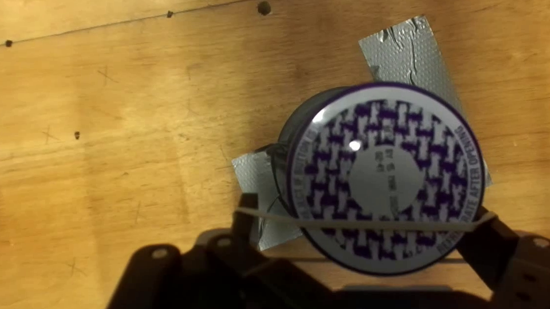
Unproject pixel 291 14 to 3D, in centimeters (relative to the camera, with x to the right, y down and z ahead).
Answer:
(1.2, -10.1, 25.9)

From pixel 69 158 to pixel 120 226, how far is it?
0.065 meters

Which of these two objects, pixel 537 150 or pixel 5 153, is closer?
pixel 537 150

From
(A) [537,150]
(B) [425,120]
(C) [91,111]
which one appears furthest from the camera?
(C) [91,111]

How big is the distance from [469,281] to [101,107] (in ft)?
0.983

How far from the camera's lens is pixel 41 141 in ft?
0.931

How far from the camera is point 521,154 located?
246 mm

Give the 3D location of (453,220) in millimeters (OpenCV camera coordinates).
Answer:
(61, 23, 121)

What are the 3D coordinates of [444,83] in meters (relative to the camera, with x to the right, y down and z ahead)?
(0.120, -0.050, 0.250)

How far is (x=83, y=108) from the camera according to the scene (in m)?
0.279

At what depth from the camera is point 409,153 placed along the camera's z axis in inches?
4.70

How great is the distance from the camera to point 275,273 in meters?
0.092

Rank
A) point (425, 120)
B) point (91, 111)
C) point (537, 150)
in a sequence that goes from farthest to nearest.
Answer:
point (91, 111) > point (537, 150) > point (425, 120)

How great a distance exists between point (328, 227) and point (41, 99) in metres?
0.263

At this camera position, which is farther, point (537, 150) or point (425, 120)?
point (537, 150)

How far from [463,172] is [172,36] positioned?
22.5 cm

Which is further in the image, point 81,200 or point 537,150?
point 81,200

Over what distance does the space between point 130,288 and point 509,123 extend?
0.848ft

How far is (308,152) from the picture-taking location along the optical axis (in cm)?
12.0

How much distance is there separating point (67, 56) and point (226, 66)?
12.2 cm

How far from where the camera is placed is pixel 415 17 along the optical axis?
0.250 metres

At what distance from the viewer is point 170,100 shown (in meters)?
0.272

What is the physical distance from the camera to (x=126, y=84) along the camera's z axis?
0.275 m
